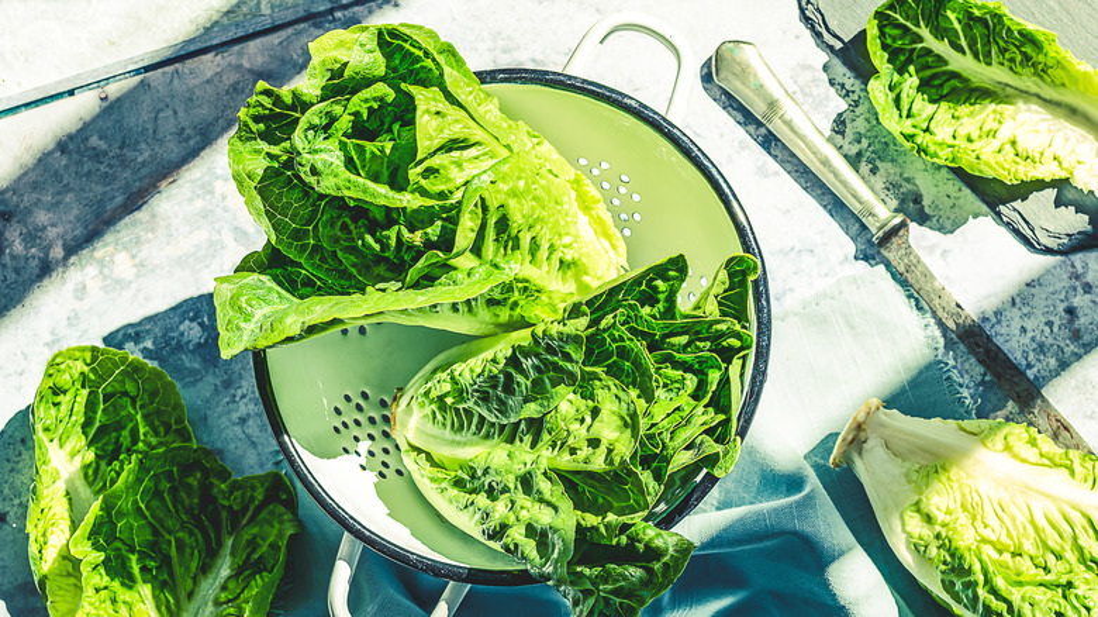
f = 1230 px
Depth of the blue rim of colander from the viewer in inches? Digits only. 19
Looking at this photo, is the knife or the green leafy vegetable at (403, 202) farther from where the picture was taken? knife
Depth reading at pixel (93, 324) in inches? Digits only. 24
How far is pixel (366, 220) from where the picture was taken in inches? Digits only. 19
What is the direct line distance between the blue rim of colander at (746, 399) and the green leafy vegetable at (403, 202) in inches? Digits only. 6
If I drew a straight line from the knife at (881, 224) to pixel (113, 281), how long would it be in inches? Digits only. 15
